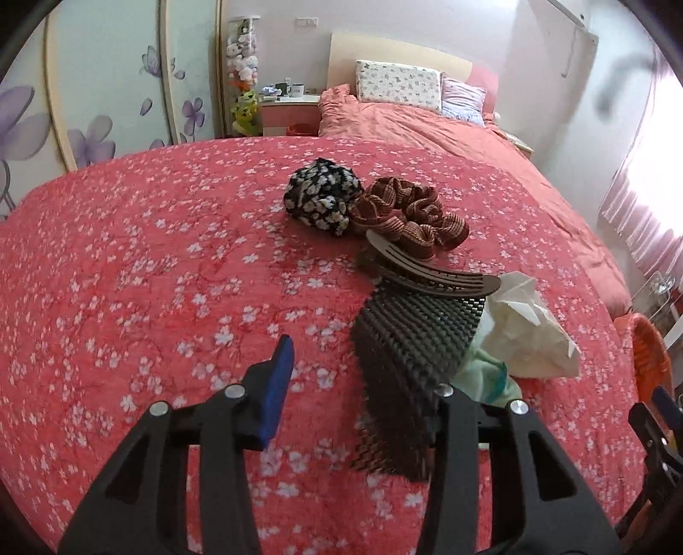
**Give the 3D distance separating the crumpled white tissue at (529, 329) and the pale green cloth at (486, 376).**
roughly 3.9 centimetres

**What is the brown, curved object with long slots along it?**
It is a hair clip.

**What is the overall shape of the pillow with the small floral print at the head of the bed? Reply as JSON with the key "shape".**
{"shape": "rectangular"}

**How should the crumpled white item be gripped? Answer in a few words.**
Gently, by a raised fold

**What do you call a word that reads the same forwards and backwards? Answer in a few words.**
A palindrome

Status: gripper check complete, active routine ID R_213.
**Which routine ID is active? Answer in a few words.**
R_213

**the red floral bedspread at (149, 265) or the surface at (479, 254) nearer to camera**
the red floral bedspread at (149, 265)

